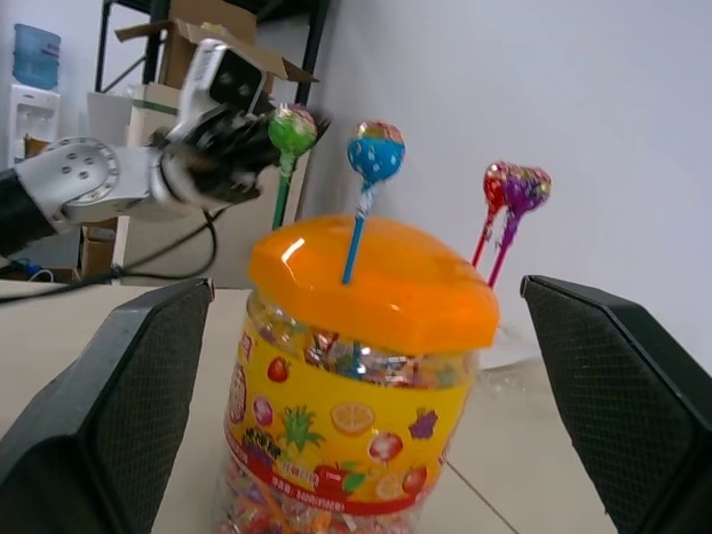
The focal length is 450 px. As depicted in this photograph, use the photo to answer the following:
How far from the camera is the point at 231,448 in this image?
0.26 meters

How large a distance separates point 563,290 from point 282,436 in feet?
0.59

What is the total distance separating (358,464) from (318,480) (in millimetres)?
23

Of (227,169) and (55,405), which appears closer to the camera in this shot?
(55,405)

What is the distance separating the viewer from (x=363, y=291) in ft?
0.68

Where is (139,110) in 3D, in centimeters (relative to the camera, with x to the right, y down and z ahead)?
(-46.6, -33.6, 95.0)

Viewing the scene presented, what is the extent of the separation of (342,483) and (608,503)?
0.18 m

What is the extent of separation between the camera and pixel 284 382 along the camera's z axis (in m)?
0.22

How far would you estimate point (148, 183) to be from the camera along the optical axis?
33.6 centimetres

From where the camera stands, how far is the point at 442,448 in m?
0.25

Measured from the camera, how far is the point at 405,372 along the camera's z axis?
0.21 metres

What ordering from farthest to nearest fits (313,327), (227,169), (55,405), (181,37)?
1. (181,37)
2. (227,169)
3. (313,327)
4. (55,405)

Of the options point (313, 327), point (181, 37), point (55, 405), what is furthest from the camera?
point (181, 37)

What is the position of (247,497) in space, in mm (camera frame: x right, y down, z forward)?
(-62, 132, 256)

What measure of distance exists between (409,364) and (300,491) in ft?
0.30

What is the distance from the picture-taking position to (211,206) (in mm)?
342

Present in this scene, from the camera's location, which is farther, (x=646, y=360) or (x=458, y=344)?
(x=458, y=344)

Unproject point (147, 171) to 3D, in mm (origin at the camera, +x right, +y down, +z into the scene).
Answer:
(-158, -72, 336)

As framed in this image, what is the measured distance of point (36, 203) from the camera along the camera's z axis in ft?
1.00

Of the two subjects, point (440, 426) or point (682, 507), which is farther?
point (440, 426)

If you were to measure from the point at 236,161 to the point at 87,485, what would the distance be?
282mm

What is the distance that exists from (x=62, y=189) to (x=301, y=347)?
8.80 inches

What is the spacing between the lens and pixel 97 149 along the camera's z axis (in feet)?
1.06
